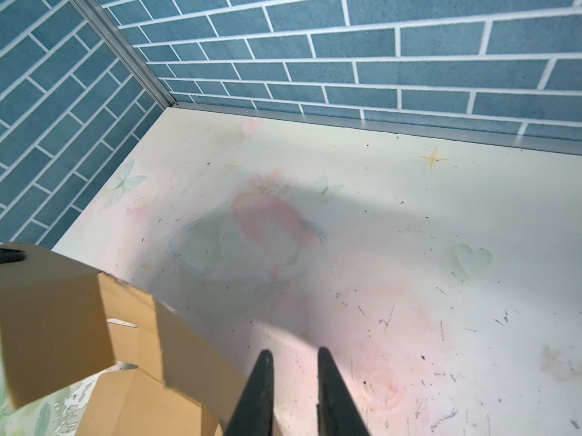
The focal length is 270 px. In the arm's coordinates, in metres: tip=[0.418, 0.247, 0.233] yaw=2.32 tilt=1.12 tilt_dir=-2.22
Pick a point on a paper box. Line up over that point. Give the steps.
Paper box: at (54, 318)
Where the gripper would land: (363, 395)
Error right in the picture ≈ -0.136 m
Error up in the picture ≈ 0.027 m
Picture right, in the arm's axes = (cos(yaw), sin(yaw)) = (cos(2.32), sin(2.32)) = (-0.681, 0.732)
Picture up, in the arm's axes = (-sin(yaw), cos(yaw)) = (-0.732, -0.681)
Move = error right × picture right + error up × picture up = -0.136 × (-0.681, 0.732) + 0.027 × (-0.732, -0.681) = (0.073, -0.118) m
Goal = tip + move = (0.418, 0.247) + (0.073, -0.118) = (0.491, 0.129) m
Distance to move = √(0.073² + (-0.118)²) = 0.139 m
Already lined up (within 0.02 m)? 0.139 ≥ 0.02, so no
